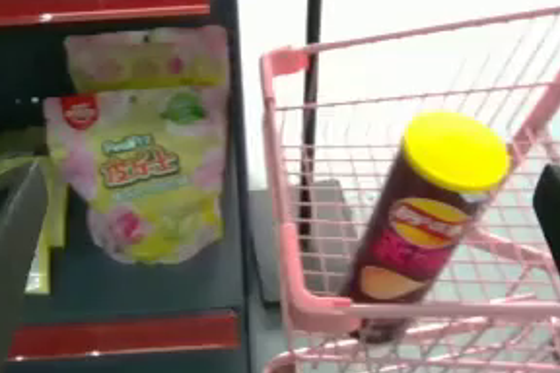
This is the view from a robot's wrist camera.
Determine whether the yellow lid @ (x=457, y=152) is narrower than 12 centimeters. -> yes
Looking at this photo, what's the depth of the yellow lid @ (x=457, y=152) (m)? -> 0.399 meters
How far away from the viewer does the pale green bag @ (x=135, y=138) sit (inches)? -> 24.6 inches
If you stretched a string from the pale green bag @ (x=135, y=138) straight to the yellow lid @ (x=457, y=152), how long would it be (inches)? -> 13.0 inches
